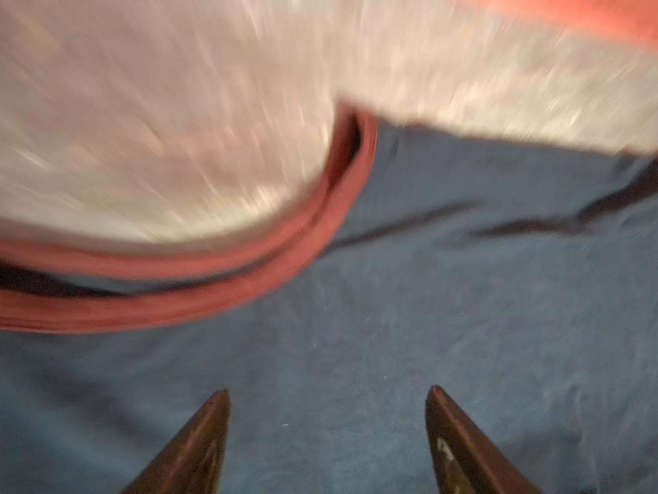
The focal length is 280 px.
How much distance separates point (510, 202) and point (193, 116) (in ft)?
0.888

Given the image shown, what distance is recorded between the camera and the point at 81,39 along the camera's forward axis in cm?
15.7

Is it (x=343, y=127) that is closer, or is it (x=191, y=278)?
(x=191, y=278)

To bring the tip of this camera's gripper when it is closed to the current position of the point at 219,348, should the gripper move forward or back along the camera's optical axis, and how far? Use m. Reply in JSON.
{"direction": "forward", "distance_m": 0.082}

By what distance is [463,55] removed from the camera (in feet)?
0.795

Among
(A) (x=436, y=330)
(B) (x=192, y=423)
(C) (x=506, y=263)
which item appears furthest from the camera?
(C) (x=506, y=263)

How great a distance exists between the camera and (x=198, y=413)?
80mm

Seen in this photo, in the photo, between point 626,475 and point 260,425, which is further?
point 626,475

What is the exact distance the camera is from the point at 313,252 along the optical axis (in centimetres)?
19.8

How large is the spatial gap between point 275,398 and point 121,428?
3.48 inches

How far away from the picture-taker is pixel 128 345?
6.39 inches

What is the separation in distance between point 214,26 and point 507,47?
0.259m

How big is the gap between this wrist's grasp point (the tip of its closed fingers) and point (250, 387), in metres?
0.108

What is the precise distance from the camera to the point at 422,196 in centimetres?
22.8

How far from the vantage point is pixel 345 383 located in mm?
204

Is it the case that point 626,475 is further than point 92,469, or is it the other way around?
point 626,475

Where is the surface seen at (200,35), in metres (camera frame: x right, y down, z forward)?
(-0.083, -0.128, 0.177)

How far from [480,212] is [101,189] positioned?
0.281m

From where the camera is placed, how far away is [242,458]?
181 millimetres

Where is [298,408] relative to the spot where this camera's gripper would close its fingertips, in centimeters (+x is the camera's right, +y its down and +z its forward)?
(-2.1, 5.5, 9.7)

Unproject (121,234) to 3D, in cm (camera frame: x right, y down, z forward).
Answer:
(-12.2, -0.7, 16.3)

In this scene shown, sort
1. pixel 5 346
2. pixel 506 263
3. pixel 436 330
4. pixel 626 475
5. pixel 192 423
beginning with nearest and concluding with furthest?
pixel 192 423 < pixel 5 346 < pixel 436 330 < pixel 506 263 < pixel 626 475

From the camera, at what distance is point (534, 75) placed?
26.9cm

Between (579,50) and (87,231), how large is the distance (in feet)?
1.518

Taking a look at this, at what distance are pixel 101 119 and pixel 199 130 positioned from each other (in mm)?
52

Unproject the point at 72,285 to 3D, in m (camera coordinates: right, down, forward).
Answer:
(-0.144, 0.020, 0.155)

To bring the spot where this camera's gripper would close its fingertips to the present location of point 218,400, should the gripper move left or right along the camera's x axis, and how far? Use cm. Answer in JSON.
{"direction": "left", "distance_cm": 3.4}
